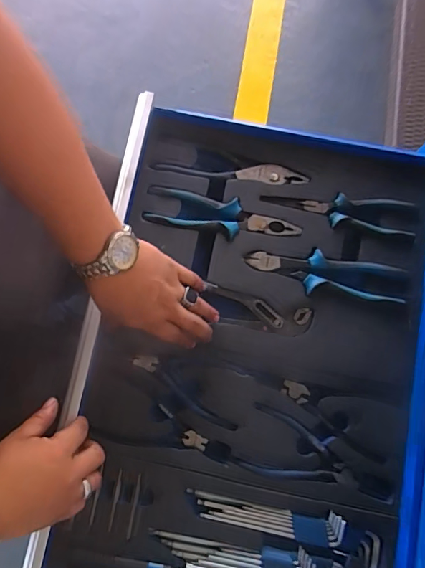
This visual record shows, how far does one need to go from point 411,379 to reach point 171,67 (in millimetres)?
1297

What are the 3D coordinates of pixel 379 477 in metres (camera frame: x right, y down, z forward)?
(0.192, 0.226, 0.523)

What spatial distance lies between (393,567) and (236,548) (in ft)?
0.564

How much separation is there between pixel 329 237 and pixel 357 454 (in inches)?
10.36

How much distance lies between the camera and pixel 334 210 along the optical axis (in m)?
0.574

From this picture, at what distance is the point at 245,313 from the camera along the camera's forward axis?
544mm

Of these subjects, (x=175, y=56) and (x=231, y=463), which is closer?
(x=231, y=463)

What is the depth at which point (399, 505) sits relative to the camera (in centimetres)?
51.3

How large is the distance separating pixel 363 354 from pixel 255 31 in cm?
136.7

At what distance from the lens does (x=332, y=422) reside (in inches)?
20.79

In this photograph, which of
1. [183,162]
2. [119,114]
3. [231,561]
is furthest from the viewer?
[119,114]

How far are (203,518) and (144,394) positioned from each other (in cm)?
15.5

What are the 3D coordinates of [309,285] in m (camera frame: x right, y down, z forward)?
(0.119, 0.003, 0.551)

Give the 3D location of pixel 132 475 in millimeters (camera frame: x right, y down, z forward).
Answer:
(-94, 223, 491)

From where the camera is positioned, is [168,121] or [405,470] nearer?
[405,470]

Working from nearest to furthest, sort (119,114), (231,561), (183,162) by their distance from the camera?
1. (231,561)
2. (183,162)
3. (119,114)

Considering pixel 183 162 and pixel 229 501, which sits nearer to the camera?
pixel 229 501

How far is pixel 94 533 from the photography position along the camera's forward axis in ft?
1.591

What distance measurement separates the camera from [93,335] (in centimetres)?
46.7

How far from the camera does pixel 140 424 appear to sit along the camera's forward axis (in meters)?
0.509

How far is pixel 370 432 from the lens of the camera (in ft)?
1.740

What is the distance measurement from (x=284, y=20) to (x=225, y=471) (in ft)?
5.106

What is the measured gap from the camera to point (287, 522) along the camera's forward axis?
0.501 meters
